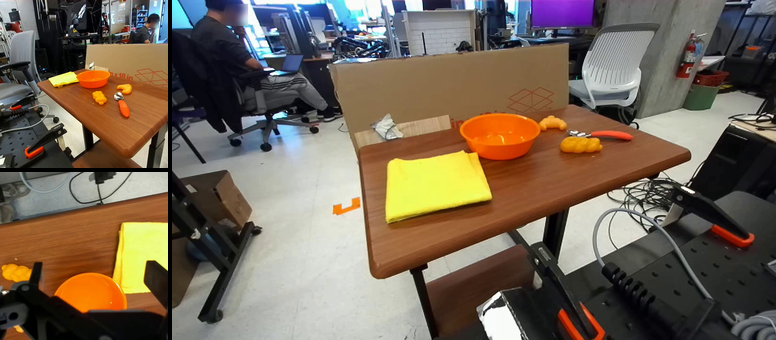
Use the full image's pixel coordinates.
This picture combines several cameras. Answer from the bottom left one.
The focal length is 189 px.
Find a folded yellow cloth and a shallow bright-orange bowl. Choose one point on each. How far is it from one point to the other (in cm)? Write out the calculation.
Folded yellow cloth: at (155, 250), depth ≈ 40.3 cm
Shallow bright-orange bowl: at (91, 291), depth ≈ 43.2 cm
Difference in the image plane ≈ 16.3 cm
Depth difference = 43.2 - 40.3 = 2.9 cm
Distance = √(difference in the image plane² + depth difference²) = √(16.3² + 2.9²) = 16.6 cm
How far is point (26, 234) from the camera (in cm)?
40.6
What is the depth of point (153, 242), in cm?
39.9
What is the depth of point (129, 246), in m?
0.40
